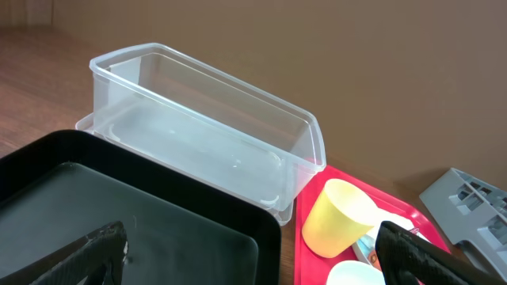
Input: Tell me how to nudge the arm so it's aiming right at the red tray near 312,267. Give it in millimeters. A rough figure will do. Answer in JSON. Use signs: + is right and down.
Output: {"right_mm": 72, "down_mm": 202}
Input: Work out how far the red tray near 312,267 is from the camera's viewpoint. Give it in millimeters. A rough figure will do. Answer in JSON.
Output: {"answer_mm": 312}
